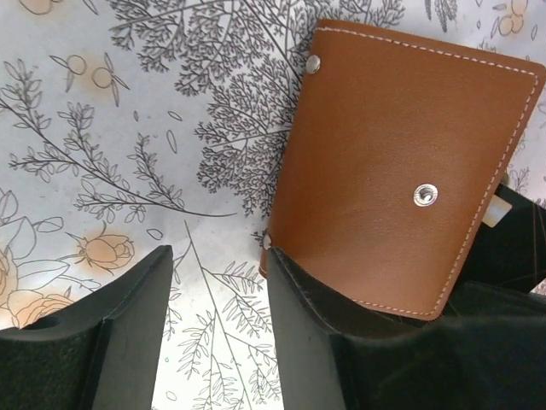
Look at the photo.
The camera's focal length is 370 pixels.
tcp to the square brown leather card holder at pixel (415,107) along the approach axis, how far
I need it in cm. A rough figure will do. Don't use digits.

three centimetres

Test item: indicate whether the square brown leather card holder is located left or right of the gripper.

right

Need the left-right offset of the floral cloth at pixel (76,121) wrt the fingertips. I need it in cm. A rough figure will do. Don't use digits.

left by five centimetres

